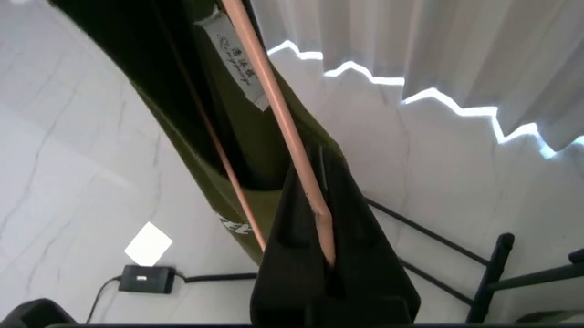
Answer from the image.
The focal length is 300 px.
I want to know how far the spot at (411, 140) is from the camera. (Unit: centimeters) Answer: 124 cm
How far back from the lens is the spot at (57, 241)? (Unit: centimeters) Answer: 130 cm
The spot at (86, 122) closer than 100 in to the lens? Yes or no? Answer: yes
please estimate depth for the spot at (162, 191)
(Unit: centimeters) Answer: 134 cm
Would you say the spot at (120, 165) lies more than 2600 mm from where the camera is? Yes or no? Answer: no
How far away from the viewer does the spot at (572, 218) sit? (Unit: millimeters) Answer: 996 mm
